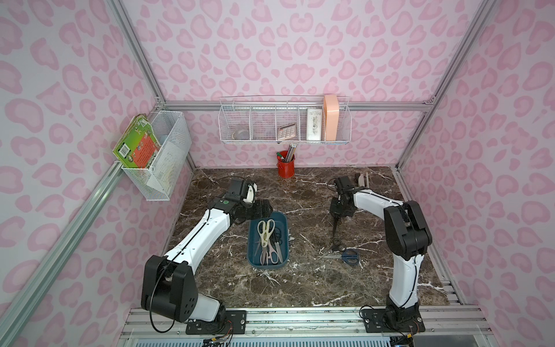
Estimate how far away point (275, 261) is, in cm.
88.0
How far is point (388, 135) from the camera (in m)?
1.122
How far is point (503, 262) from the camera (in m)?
0.694
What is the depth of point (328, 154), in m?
1.215
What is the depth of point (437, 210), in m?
0.990
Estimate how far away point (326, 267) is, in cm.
87.4
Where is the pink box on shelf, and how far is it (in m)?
(331, 108), 0.826 m
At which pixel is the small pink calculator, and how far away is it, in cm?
(286, 132), 96.1 cm
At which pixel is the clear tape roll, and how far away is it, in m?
(240, 134), 0.945 m
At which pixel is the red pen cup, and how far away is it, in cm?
(285, 170), 117.4 cm
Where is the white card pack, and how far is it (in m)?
(314, 116), 0.934 m
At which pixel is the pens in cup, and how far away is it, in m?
(291, 151), 1.139 m
